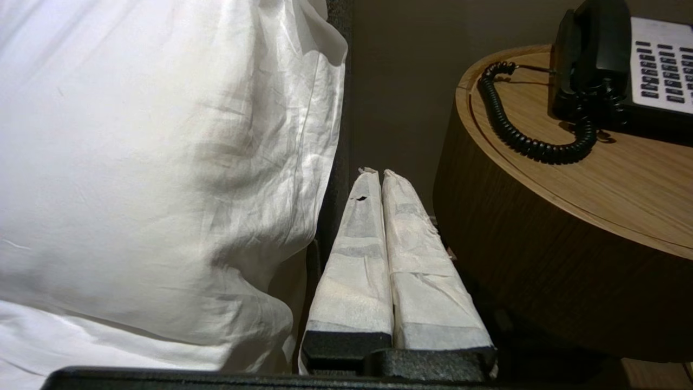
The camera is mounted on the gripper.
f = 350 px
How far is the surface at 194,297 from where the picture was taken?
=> About 21.8 centimeters.
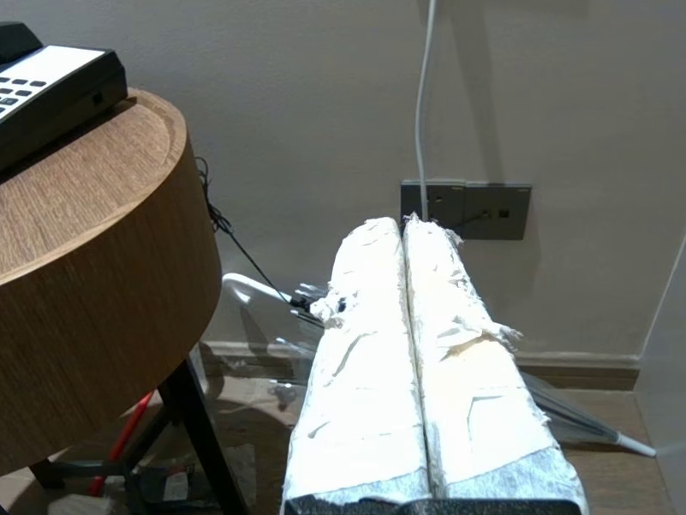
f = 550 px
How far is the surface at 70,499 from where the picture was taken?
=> About 86.4 centimeters.
